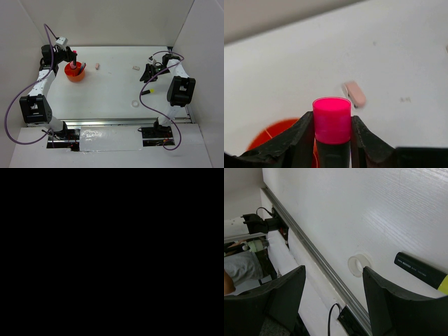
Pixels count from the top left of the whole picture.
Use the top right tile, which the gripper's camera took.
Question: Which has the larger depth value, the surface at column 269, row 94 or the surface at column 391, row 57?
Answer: surface at column 391, row 57

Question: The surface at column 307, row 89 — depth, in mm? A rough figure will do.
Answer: 437

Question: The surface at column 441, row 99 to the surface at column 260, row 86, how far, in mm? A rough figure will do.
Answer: 413

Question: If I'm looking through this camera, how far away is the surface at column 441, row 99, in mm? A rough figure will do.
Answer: 460

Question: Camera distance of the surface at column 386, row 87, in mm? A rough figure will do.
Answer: 460

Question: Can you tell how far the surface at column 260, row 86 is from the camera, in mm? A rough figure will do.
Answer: 430

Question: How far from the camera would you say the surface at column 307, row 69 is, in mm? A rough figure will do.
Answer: 462

